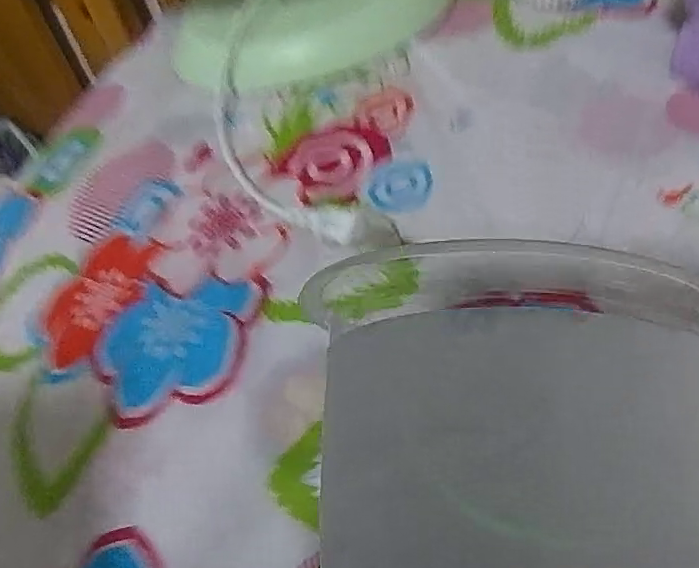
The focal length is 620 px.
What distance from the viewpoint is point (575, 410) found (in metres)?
0.07

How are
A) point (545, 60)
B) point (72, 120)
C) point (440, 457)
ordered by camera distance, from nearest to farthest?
1. point (440, 457)
2. point (545, 60)
3. point (72, 120)

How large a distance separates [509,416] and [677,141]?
0.23 meters

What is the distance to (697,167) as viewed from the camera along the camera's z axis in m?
0.23

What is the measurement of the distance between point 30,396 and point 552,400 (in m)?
0.24

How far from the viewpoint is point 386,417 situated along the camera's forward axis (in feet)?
0.25

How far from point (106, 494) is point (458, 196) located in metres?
0.18

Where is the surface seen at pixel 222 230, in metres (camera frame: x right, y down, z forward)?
(-0.056, -0.024, 0.266)

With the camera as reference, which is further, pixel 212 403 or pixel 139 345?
pixel 139 345

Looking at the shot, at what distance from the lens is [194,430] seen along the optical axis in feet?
0.70

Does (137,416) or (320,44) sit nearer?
(137,416)

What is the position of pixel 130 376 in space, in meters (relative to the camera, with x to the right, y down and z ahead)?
(-0.089, 0.033, 0.235)

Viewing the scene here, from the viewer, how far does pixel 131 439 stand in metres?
0.22

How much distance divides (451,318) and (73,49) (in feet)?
2.43

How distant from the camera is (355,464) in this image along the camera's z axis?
3.12 inches

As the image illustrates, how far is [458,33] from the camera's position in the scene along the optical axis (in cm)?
32.0

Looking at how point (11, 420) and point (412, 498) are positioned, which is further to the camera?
point (11, 420)

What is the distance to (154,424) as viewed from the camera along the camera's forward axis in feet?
0.72

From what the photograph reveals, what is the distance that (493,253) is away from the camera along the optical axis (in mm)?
78

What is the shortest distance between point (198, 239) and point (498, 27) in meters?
0.20

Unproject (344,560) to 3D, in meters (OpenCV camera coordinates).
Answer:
(-0.002, 0.037, 0.077)

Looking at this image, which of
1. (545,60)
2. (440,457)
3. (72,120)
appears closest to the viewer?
(440,457)
